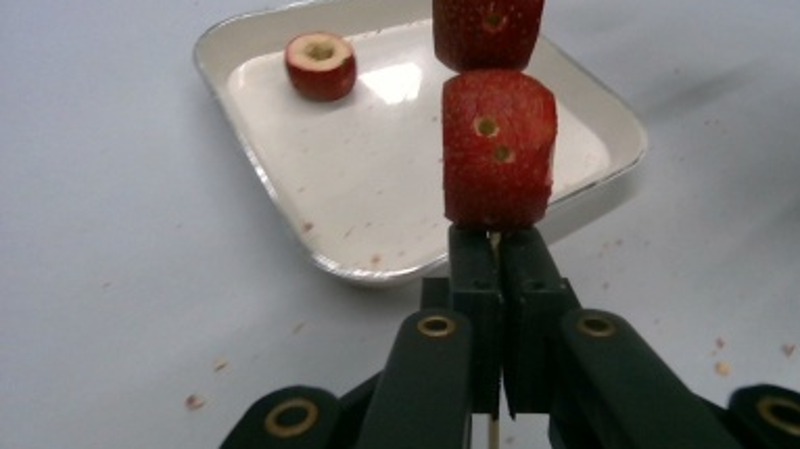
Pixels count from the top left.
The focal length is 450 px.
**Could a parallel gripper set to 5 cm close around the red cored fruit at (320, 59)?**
yep

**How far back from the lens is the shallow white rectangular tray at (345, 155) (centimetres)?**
17.6 cm

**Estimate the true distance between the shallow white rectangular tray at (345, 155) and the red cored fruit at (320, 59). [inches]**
1.9 in

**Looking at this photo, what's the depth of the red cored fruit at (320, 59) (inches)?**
7.6 in

